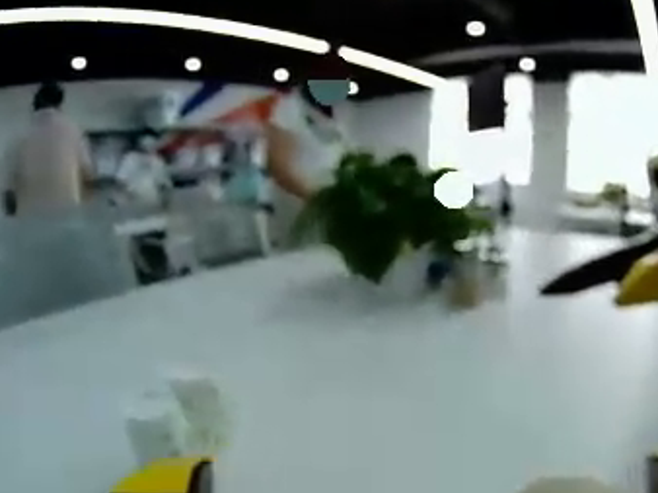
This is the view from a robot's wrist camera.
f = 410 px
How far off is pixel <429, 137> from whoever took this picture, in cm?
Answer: Estimated at 626.6 cm.
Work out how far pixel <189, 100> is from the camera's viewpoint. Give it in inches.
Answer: About 207.2 in.
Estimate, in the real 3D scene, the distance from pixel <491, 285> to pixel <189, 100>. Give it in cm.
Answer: Roughly 542.9 cm in a straight line.
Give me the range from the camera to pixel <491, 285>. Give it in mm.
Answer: Maybe 812 mm.
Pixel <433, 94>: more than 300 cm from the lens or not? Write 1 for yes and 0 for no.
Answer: 1
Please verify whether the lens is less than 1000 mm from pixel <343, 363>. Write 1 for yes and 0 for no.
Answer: 1
